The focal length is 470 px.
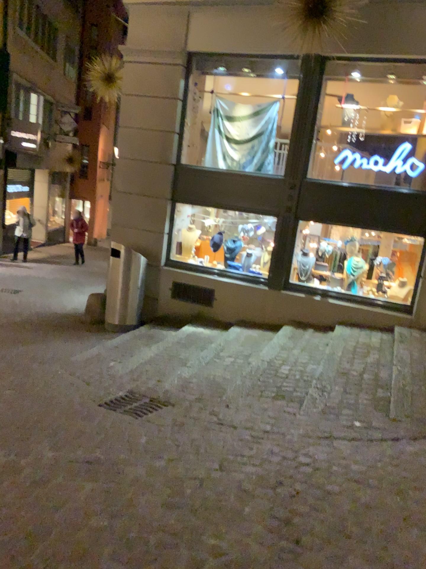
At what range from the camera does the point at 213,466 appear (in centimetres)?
265

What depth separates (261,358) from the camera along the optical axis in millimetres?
4684

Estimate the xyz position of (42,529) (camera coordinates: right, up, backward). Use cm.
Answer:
(-73, -107, -202)

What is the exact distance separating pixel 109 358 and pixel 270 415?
1992 millimetres

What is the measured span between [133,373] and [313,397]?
1.63 m

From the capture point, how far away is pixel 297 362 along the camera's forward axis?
14.8 ft

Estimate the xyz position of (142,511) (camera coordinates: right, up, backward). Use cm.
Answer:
(-32, -107, -218)

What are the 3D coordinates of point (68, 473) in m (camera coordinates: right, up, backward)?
(-0.76, -1.03, -2.49)

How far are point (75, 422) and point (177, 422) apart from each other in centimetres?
69

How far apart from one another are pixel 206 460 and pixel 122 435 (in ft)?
2.03

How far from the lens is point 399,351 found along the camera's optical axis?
4.70m

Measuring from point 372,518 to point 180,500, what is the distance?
0.91 metres

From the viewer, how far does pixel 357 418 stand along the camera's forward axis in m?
3.37

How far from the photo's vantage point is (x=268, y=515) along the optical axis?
220cm

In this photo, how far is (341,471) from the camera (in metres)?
2.64

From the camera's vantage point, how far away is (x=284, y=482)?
8.24 feet

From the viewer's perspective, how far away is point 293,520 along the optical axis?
2170 mm
